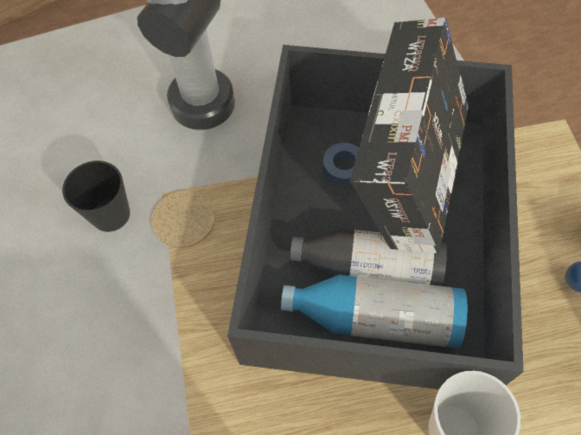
| depth to the cup at (97, 192) | 826 millimeters |
| the bottle at (384, 309) observed depth | 687 millimeters |
| further back: the point at (240, 428) or the point at (343, 185) | the point at (343, 185) |
| closer to viewer the point at (409, 201) vs the point at (370, 59) | the point at (409, 201) |
| distance from camera to the point at (207, 188) | 850 millimeters |
| farthest of the point at (298, 330) and the point at (360, 107) | the point at (360, 107) |
